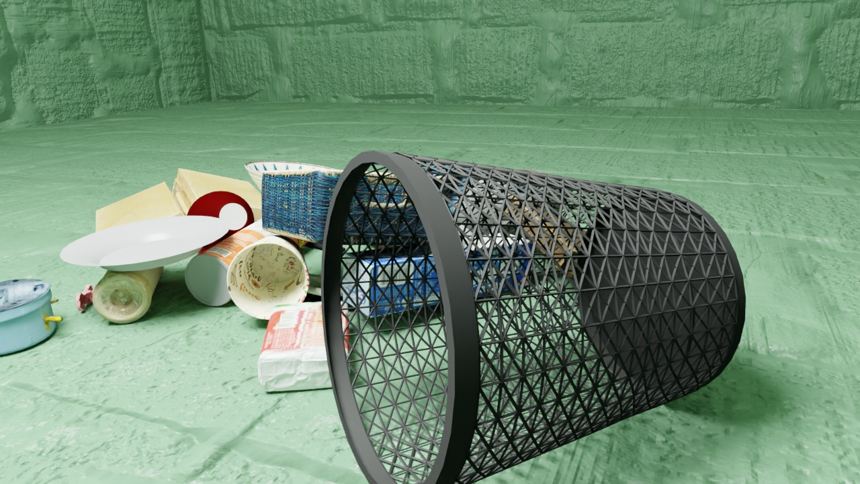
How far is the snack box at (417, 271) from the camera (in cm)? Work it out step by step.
Edges: (341, 284), (530, 265)
True span parallel to the image plane ≈ 20.5 cm
Span in pixels = √((530 - 341)² + (284 - 265)²) = 190 px
Focal length ≈ 620 px
Distance = focal length · true span / span in pixels = 620 · 20.5 / 190 = 66.9 cm
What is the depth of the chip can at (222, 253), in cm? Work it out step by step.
Edges: (260, 219), (203, 304)
True span parallel to the image plane ≈ 12.8 cm
Span in pixels = √((260 - 203)² + (304 - 219)²) = 102 px
Distance = focal length · true span / span in pixels = 620 · 12.8 / 102 = 77.8 cm
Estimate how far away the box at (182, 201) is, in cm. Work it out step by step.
Edges: (95, 212), (261, 199)
True span parallel to the image plane ≈ 26.2 cm
Span in pixels = √((261 - 95)² + (212 - 199)²) = 167 px
Distance = focal length · true span / span in pixels = 620 · 26.2 / 167 = 97.3 cm
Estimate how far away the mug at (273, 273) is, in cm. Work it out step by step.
Edges: (229, 296), (303, 258)
True span parallel to the image plane ≈ 9.0 cm
Span in pixels = √((303 - 229)² + (296 - 258)²) = 83 px
Distance = focal length · true span / span in pixels = 620 · 9.0 / 83 = 67.2 cm
